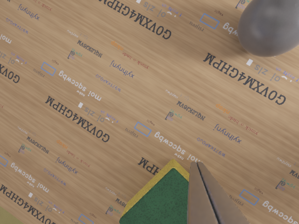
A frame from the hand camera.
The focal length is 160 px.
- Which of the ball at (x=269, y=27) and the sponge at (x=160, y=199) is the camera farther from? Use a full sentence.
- Of the ball at (x=269, y=27) and the sponge at (x=160, y=199), the more distant from the viewpoint is the sponge.
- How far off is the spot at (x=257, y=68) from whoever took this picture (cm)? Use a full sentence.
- In camera coordinates, the spot at (x=257, y=68) has a depth of 19.2 cm.
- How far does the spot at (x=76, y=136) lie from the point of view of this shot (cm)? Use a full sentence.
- The distance between the lens and the spot at (x=76, y=136) is 22.6 cm.
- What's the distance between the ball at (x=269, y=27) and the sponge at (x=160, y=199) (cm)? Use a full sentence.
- Taking depth into account, the ball at (x=269, y=27) and the sponge at (x=160, y=199) are 19.2 cm apart.
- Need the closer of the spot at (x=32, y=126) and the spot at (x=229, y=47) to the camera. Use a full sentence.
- Of the spot at (x=32, y=126) and the spot at (x=229, y=47), the shallower in depth is the spot at (x=229, y=47).
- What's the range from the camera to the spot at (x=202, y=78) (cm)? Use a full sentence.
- The range from the camera to the spot at (x=202, y=78) is 20.0 cm.
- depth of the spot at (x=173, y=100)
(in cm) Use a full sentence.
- The spot at (x=173, y=100) appears at a camera distance of 20.6 cm.
